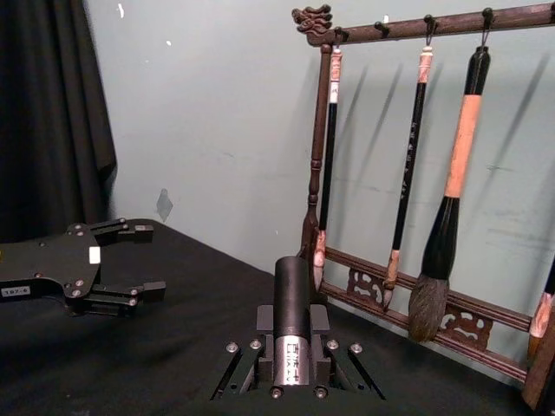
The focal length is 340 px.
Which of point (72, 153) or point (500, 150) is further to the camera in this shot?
point (72, 153)

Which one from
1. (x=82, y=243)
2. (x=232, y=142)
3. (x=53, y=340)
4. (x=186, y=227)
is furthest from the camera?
(x=186, y=227)

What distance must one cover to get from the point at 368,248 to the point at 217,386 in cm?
34.0

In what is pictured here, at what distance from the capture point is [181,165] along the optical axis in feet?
2.227

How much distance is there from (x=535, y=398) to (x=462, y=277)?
116 millimetres

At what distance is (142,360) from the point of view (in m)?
0.357

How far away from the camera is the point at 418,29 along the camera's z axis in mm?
280

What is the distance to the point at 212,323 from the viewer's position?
0.422m

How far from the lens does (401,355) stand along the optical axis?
379 millimetres

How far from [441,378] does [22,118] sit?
38.64 inches

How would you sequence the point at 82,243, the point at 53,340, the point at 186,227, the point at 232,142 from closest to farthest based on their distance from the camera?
1. the point at 82,243
2. the point at 53,340
3. the point at 232,142
4. the point at 186,227

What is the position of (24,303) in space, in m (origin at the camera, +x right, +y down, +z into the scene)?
(-0.328, 0.126, 0.443)

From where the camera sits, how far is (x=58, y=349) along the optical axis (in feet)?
1.200

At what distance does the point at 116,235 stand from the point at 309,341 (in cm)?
25.7

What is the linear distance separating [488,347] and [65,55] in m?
0.985

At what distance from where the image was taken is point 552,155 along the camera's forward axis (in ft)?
0.948

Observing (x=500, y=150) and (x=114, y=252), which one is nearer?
(x=500, y=150)

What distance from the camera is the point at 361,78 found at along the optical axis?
0.393 meters

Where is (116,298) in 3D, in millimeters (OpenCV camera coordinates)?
(-128, 73, 273)

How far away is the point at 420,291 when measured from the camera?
302 mm

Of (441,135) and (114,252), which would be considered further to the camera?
(114,252)

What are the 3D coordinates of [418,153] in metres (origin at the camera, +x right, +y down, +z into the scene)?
(0.153, -0.058, 0.364)

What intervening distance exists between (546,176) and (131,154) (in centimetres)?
78.8
